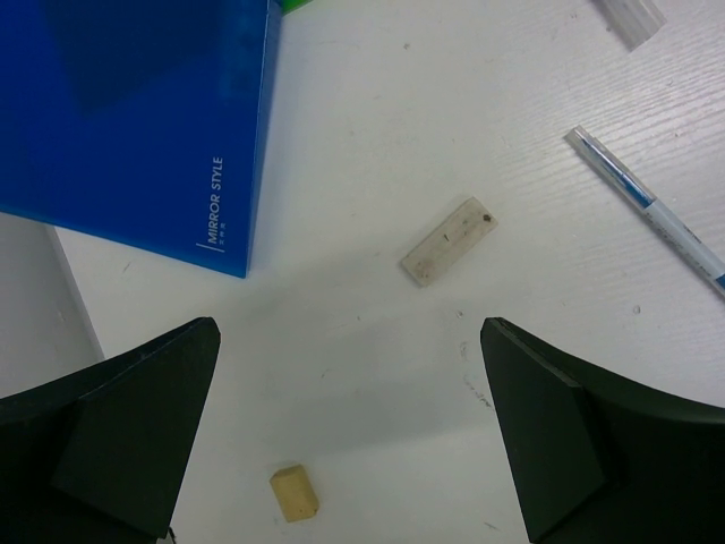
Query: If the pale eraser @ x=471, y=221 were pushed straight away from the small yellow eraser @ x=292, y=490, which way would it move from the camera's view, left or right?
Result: Right
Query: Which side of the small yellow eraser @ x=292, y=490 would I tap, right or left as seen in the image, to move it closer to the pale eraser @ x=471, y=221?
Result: Left
